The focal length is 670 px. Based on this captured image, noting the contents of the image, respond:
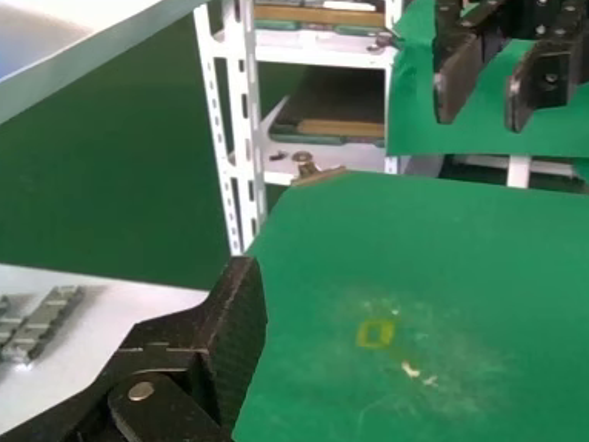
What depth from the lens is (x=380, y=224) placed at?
0.74 m

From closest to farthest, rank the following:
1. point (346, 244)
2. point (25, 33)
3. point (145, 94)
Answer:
point (25, 33) → point (346, 244) → point (145, 94)

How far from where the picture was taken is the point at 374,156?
197.4 cm

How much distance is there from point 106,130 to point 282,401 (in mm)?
2469

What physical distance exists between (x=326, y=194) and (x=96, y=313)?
295 mm

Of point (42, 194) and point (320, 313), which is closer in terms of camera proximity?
point (320, 313)

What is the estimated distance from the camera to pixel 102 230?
223.4 cm

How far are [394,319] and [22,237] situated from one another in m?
1.86

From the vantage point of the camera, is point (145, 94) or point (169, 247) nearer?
point (169, 247)

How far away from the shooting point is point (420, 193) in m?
0.79

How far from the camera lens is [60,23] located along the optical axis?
0.51 m

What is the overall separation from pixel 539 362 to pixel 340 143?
148.3 centimetres

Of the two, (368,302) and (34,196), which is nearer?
(368,302)

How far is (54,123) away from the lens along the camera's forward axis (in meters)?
2.91

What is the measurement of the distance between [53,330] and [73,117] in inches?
90.55

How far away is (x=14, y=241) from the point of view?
7.286 ft

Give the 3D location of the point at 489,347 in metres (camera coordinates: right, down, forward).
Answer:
(0.169, 0.110, 0.560)

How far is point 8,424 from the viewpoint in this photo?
691 mm

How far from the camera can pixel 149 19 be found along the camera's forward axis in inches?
19.42

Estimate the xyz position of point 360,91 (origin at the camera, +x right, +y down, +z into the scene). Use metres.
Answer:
(0.224, -0.425, 2.212)

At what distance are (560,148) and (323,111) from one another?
3.213 ft

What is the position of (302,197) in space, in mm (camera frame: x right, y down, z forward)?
(13, -27, 795)

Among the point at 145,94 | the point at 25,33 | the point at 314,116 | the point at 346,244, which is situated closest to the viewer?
the point at 25,33
